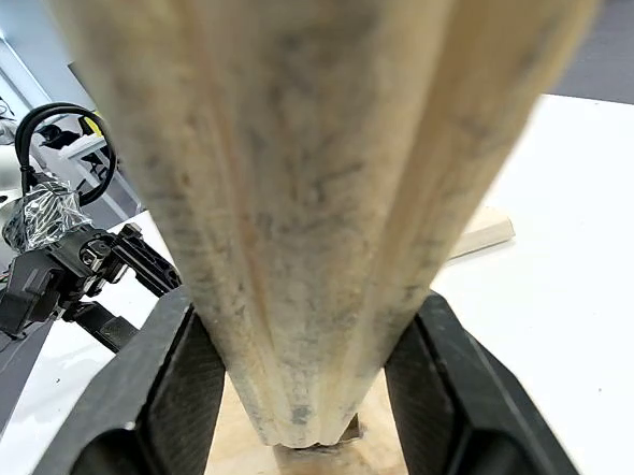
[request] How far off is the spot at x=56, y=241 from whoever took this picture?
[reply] 22.5 centimeters
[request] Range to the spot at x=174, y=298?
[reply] 6.9 centimeters
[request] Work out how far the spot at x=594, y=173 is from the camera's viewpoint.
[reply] 26.3 centimeters
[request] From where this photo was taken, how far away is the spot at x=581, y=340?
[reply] 17.7 centimeters
